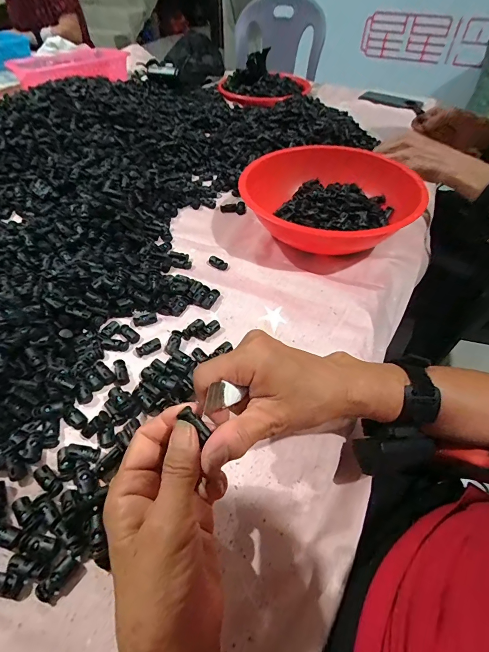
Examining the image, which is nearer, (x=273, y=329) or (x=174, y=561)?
(x=174, y=561)

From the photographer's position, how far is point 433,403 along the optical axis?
11.17 inches

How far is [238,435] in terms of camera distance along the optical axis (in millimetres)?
216

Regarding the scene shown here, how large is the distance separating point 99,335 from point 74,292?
0.059 m

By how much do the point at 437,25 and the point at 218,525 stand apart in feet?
6.703

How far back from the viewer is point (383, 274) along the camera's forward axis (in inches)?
18.47

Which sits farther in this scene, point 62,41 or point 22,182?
point 62,41

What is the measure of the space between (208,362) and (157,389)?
4.64 inches

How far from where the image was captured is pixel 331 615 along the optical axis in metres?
0.248

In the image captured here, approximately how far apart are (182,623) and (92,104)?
28.22 inches

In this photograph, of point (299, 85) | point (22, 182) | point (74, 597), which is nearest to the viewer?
point (74, 597)

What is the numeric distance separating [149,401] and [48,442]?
9.3 cm

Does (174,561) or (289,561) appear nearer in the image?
(174,561)

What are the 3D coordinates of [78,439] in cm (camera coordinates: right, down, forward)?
(-15.3, 10.5, 31.4)

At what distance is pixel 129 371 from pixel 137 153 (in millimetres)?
422

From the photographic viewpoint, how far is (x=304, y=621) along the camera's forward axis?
0.788ft

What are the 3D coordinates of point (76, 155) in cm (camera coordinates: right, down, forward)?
(-27.3, -27.6, 54.5)

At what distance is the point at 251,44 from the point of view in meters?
1.247

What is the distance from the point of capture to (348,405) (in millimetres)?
258

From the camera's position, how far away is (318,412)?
248 mm

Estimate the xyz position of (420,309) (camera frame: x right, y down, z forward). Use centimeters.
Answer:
(31.2, -2.9, 60.6)

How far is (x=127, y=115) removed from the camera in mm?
624

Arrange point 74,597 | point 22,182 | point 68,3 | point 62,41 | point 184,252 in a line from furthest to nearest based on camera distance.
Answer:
point 68,3 > point 62,41 > point 22,182 > point 184,252 > point 74,597
